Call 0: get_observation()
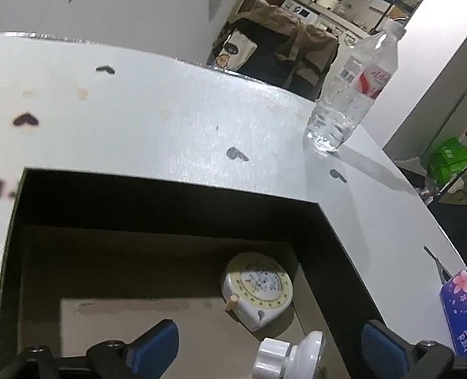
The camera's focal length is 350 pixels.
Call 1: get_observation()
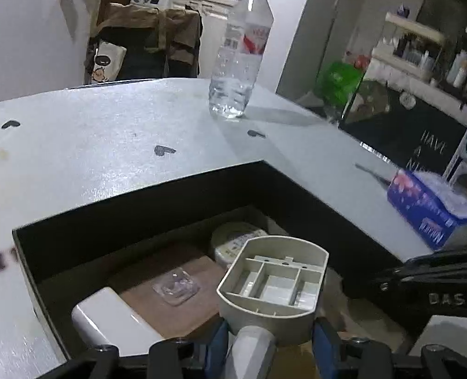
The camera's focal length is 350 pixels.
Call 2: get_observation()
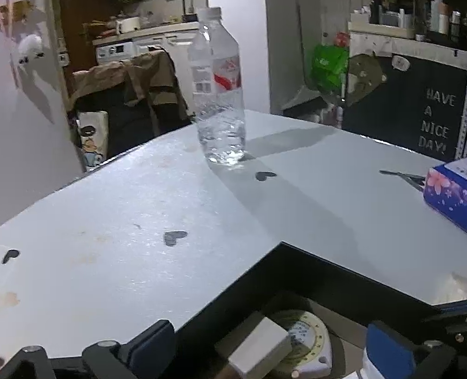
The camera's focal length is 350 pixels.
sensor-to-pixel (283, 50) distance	178 centimeters.
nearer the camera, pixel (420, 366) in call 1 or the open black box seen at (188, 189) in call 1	Pixel (420, 366) in call 1.
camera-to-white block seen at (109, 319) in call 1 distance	15 centimeters.
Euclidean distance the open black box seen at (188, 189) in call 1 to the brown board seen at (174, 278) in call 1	6 centimeters.
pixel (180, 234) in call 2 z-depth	37 centimeters.
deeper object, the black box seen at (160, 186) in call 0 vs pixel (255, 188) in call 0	Pixel (255, 188) in call 0.
